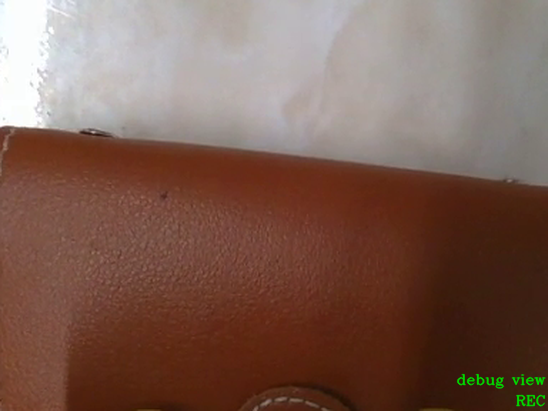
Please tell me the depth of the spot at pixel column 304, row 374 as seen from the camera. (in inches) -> 3.5
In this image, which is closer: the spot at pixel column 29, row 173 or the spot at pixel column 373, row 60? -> spot at pixel column 29, row 173
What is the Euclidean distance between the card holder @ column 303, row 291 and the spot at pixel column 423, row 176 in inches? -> 1.1
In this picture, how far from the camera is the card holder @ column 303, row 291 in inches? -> 3.5
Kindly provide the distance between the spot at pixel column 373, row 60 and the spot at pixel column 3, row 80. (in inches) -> 2.8
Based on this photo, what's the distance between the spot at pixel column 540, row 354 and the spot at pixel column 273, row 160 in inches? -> 2.2
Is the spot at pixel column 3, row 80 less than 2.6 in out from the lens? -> Nope
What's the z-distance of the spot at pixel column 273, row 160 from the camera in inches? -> 3.8
